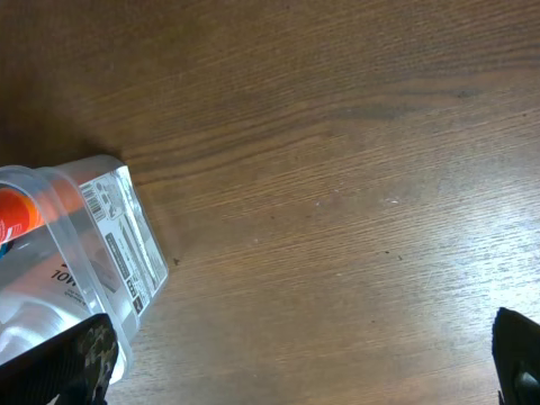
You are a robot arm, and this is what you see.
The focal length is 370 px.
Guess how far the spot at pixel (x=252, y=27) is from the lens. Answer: about 23.9 cm
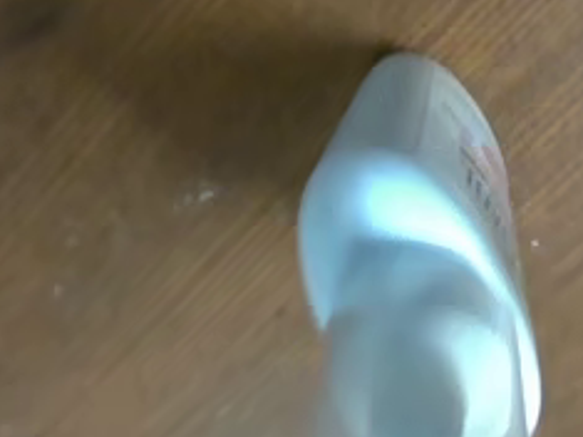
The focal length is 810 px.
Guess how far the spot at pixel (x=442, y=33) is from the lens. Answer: about 20.6 cm
